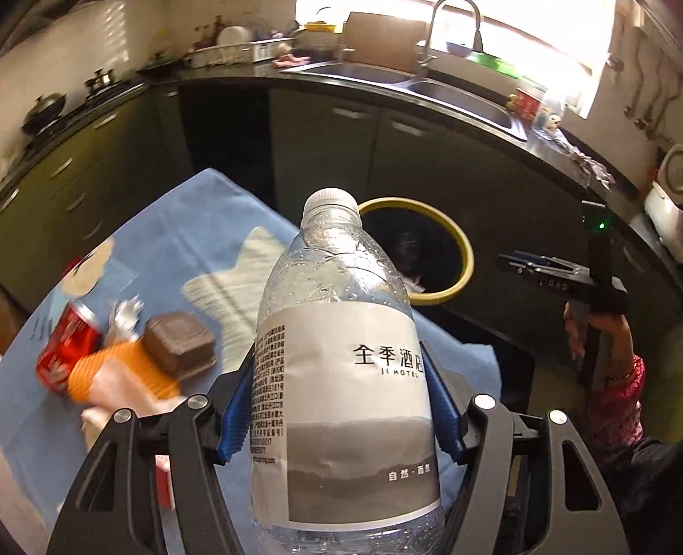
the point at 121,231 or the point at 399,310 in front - The point at 399,310
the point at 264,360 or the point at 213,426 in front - The point at 213,426
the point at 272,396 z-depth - 3.0 inches
